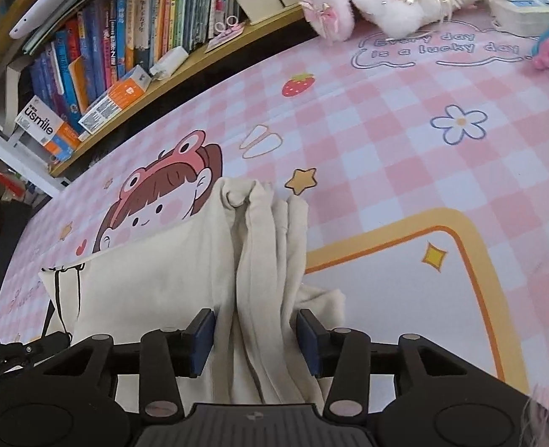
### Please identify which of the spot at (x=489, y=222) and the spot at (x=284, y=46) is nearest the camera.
spot at (x=489, y=222)

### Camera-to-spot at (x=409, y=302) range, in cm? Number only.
14.8

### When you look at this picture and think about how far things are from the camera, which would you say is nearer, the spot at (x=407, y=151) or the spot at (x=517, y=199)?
spot at (x=517, y=199)

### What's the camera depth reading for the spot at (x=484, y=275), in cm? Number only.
13.5

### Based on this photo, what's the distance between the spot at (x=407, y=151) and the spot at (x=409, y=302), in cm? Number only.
10.5

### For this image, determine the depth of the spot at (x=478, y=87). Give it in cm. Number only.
19.7

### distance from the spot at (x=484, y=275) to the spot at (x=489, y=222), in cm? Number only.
3.2

